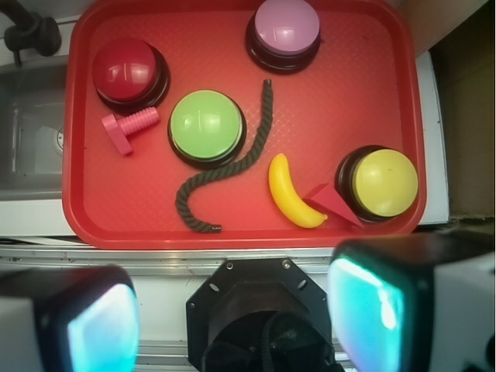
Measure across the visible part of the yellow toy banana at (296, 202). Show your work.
Physical size ≈ 8.1 cm
Opposite edges: (270, 165), (313, 227)
Apparent size = √((313 − 270)² + (227 − 165)²) = 75 px
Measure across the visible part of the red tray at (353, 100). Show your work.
Physical size ≈ 40.4 cm
Opposite edges: (66, 124), (421, 124)
Apparent size = 421 − 66 = 355 px
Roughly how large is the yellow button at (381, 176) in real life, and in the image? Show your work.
Physical size ≈ 6.8 cm
Opposite edges: (370, 153), (400, 213)
Apparent size = √((400 − 370)² + (213 − 153)²) = 67 px
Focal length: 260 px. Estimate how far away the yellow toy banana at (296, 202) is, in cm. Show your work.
Depth = focal length × physical size / apparent size = 260 × 8.1 / 75 = 28.1 cm
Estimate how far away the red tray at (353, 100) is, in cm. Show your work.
Depth = focal length × physical size / apparent size = 260 × 40.4 / 355 = 29.6 cm
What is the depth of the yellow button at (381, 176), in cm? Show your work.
Depth = focal length × physical size / apparent size = 260 × 6.8 / 67 = 26.4 cm
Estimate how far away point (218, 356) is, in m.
0.203
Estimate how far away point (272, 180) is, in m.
0.273
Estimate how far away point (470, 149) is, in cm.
26.9
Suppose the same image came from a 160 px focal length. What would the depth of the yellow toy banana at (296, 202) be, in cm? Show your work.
Depth = focal length × physical size / apparent size = 160 × 8.1 / 75 = 17.3 cm
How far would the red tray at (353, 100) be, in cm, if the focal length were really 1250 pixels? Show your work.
Depth = focal length × physical size / apparent size = 1250 × 40.4 / 355 = 142.3 cm
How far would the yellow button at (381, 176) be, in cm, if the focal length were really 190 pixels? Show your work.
Depth = focal length × physical size / apparent size = 190 × 6.8 / 67 = 19.3 cm
